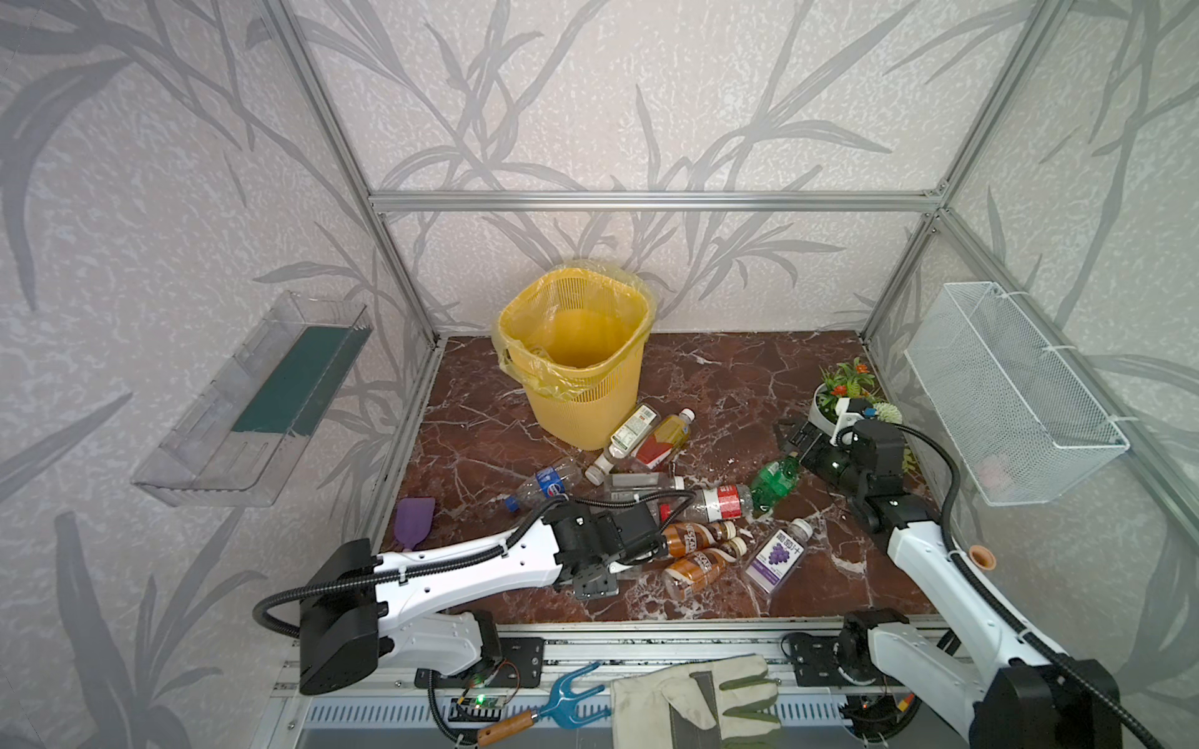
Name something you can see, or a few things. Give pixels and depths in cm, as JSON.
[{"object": "green circuit board", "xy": [492, 706], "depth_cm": 71.5}, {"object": "white wire mesh basket", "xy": [1028, 422], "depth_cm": 63.3}, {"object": "purple sponge block", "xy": [412, 515], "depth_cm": 91.2}, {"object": "white green work glove", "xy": [708, 701], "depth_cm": 70.7}]
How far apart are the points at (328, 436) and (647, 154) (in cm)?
82.2
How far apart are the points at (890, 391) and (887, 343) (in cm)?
12.9
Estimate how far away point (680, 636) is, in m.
0.787
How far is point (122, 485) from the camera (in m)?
0.519
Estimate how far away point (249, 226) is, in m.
0.685
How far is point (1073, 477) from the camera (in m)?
0.663
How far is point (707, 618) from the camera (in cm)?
80.0
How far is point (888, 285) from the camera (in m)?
1.135
